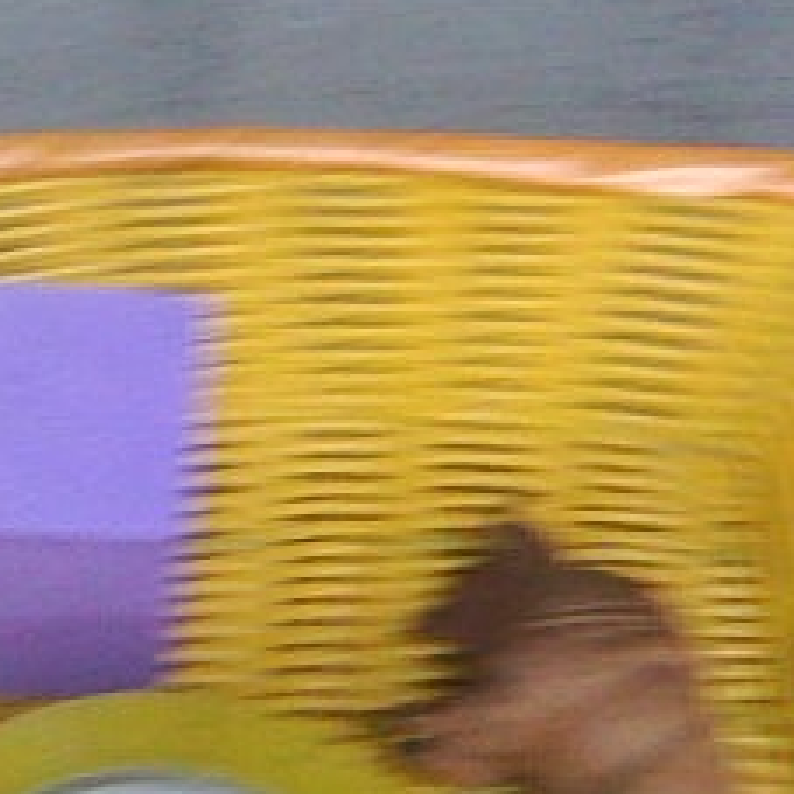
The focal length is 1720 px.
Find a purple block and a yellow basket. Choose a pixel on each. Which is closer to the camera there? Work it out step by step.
Purple block: pixel (36, 431), depth ≈ 33.6 cm
Yellow basket: pixel (638, 344), depth ≈ 41.5 cm
Depths: 33.6 < 41.5
Answer: purple block
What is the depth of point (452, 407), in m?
0.419
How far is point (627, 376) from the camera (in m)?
0.416
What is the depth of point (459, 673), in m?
0.357
